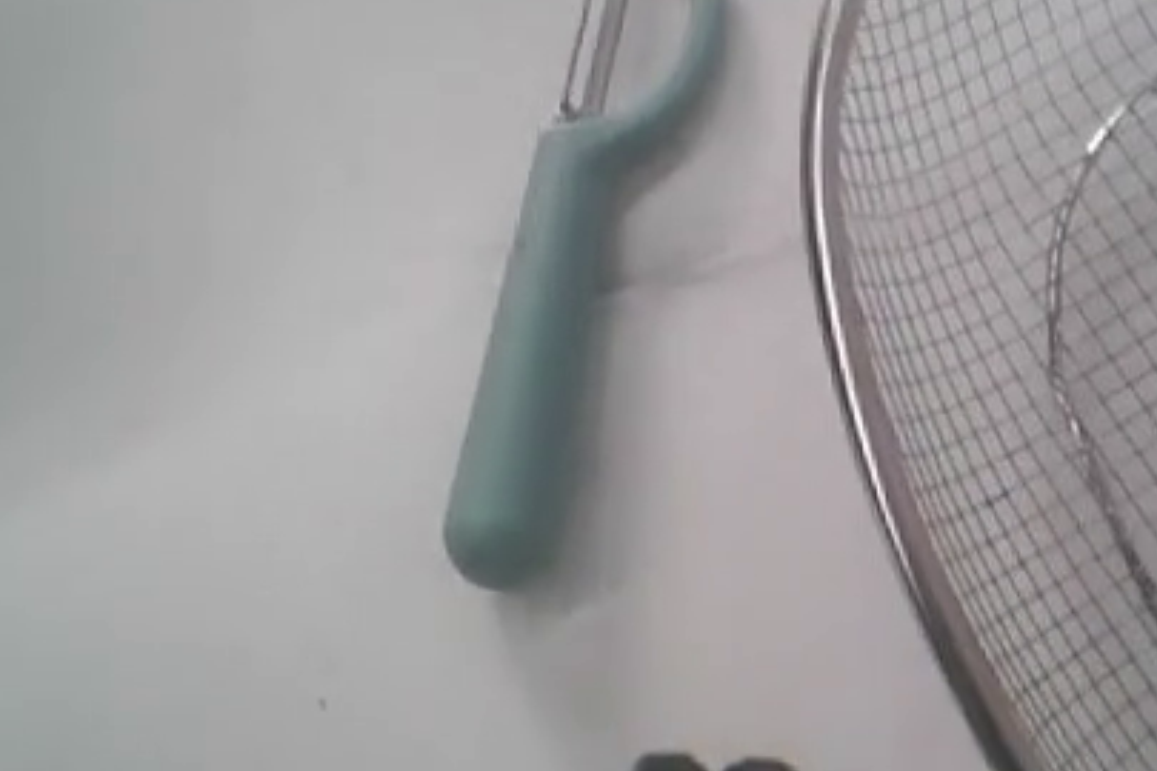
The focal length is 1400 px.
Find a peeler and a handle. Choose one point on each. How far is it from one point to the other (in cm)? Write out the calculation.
Peeler: pixel (515, 481), depth: about 28.2 cm
Handle: pixel (501, 535), depth: about 27.9 cm
Gap across the image: about 1.1 cm
Depth gap = 28.2 - 27.9 = 0.3 cm
Straight-line distance = sqrt(gap across the image^2 + depth gap^2) = sqrt(1.1^2 + 0.3^2) = 1.1 cm
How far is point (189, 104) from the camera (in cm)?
32.8
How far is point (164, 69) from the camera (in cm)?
33.0
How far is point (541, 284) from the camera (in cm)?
29.3
